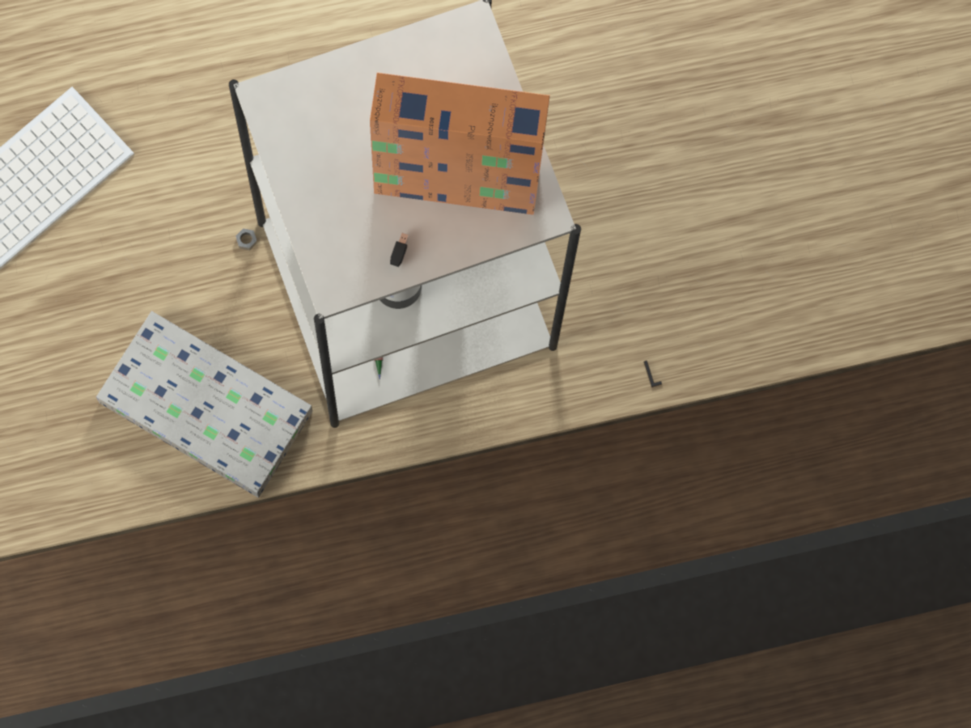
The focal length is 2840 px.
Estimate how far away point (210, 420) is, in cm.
381.0
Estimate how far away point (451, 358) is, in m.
3.866
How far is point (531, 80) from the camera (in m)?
3.967
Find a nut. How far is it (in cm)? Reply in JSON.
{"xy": [244, 233], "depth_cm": 390.0}
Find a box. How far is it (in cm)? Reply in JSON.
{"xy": [457, 142], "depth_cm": 306.3}
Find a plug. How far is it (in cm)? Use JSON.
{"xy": [399, 251], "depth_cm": 327.3}
